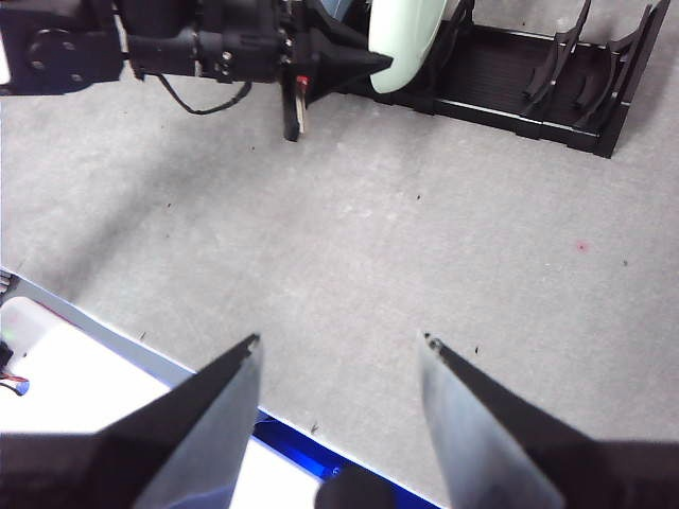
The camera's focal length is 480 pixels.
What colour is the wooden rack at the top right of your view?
The rack isn't wooden; it looks like black plastic.

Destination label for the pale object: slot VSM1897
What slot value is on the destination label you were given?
VSM1897

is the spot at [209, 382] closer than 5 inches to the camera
yes

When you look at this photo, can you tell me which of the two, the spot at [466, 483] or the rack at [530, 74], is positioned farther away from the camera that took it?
The rack at [530, 74] is farther.

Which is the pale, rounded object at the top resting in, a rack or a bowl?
The pale, rounded object is in the rack.

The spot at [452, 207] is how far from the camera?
18.9 inches from the camera.

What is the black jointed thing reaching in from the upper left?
Another robot arm with a gripper

